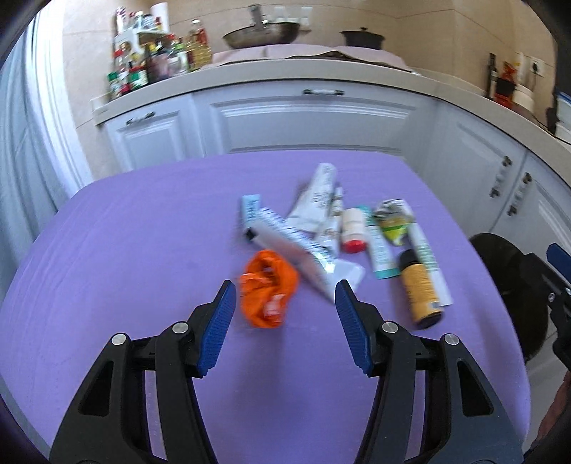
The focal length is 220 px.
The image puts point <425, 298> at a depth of 13.7 centimetres.
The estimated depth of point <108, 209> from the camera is 28.3 centimetres.
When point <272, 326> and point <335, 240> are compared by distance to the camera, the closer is point <272, 326>.
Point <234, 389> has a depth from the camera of 11.7 centimetres.
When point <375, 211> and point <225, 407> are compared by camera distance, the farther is point <375, 211>.
